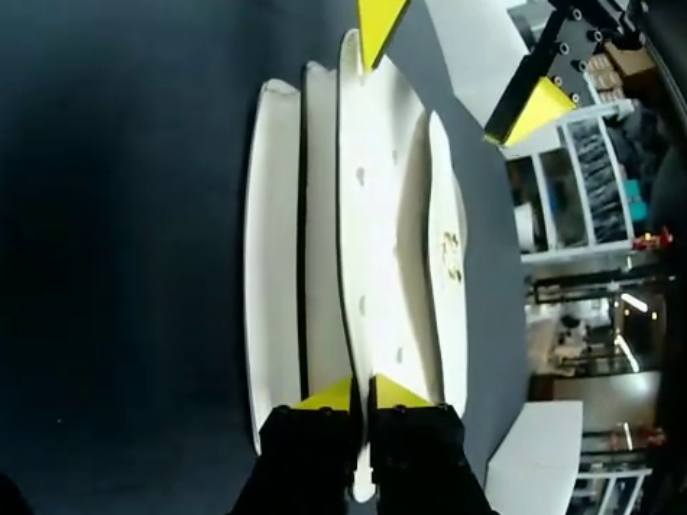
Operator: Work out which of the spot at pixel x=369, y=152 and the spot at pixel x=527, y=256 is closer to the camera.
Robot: The spot at pixel x=369, y=152
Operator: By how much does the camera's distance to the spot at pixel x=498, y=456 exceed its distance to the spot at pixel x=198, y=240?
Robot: 24.2 cm
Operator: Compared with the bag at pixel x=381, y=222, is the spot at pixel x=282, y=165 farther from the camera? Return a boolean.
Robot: True
